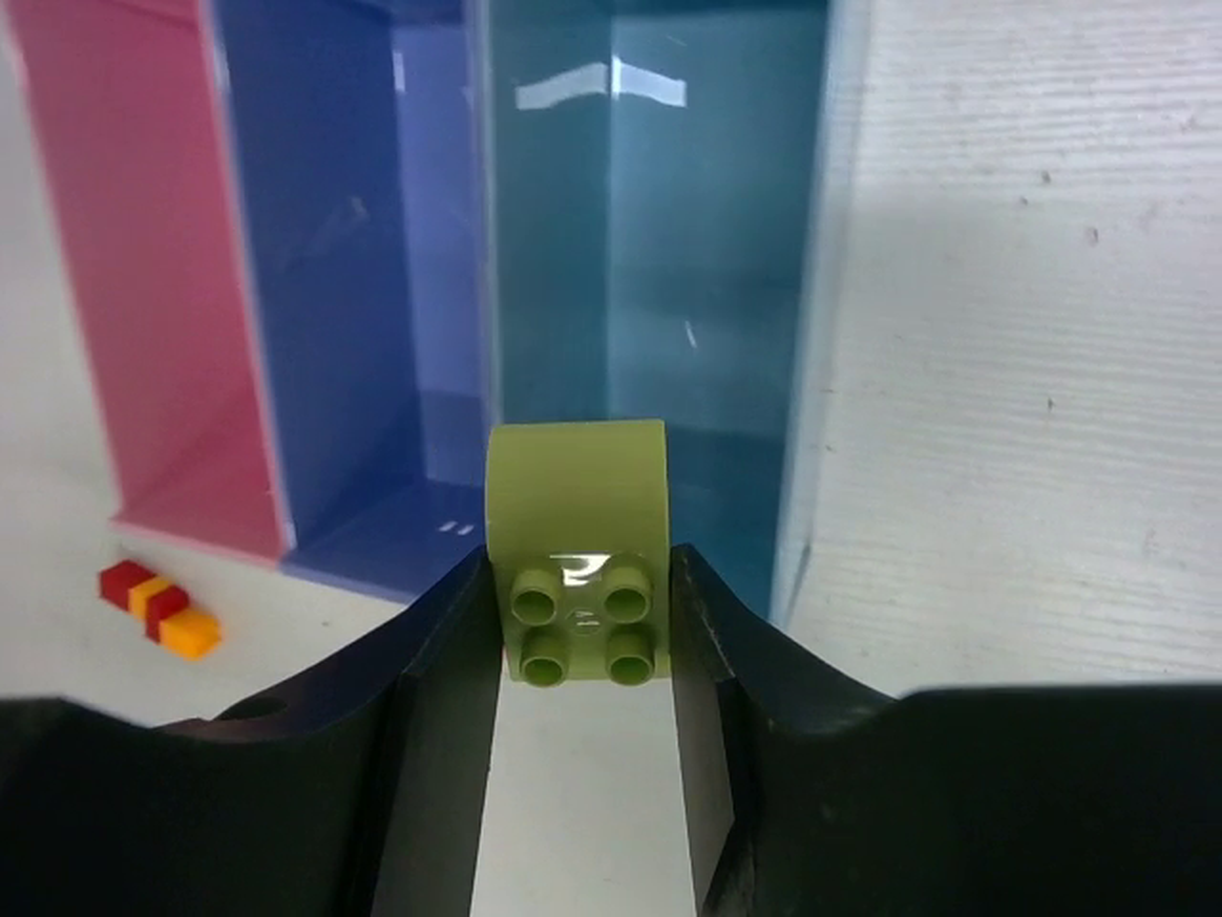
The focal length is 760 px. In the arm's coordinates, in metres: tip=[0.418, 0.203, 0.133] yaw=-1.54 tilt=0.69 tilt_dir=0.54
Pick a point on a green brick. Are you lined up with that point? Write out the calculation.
Green brick: pixel (579, 516)
Spot straight below the gripper: (588, 561)
Offset right in the picture ~ 0.003 m
Offset up in the picture ~ 0.014 m
Picture right, in the arm's axes = (cos(yaw), sin(yaw)) = (cos(-1.54), sin(-1.54)) = (0.031, -1.000)
Picture up, in the arm's axes = (-sin(yaw), cos(yaw)) = (1.000, 0.031)
Move = offset right * picture right + offset up * picture up = 0.003 * (0.031, -1.000) + 0.014 * (1.000, 0.031) = (0.014, -0.003) m
New position = tip + move = (0.418, 0.203) + (0.014, -0.003) = (0.432, 0.200) m
Distance to move = sqrt(0.014**2 + (-0.003)**2) = 0.014 m
Lined up (within 0.02 m)? 0.014 < 0.02, so yes
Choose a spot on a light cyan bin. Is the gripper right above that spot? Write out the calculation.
Light cyan bin: pixel (655, 144)
Spot straight below the gripper: (588, 561)
Offset right in the picture ~ -0.019 m (measured parallel to the ground, though from here the point appears right of the landing spot)
Offset up in the picture ~ 0.088 m
Picture right, in the arm's axes = (cos(yaw), sin(yaw)) = (cos(-1.54), sin(-1.54)) = (0.031, -1.000)
Picture up, in the arm's axes = (-sin(yaw), cos(yaw)) = (1.000, 0.031)
Move = offset right * picture right + offset up * picture up = -0.019 * (0.031, -1.000) + 0.088 * (1.000, 0.031) = (0.087, 0.022) m
New position = tip + move = (0.418, 0.203) + (0.087, 0.022) = (0.505, 0.225) m
Distance to move = sqrt(0.087**2 + 0.022**2) = 0.090 m
Lined up (within 0.02 m)? 0.090 >= 0.02, so no
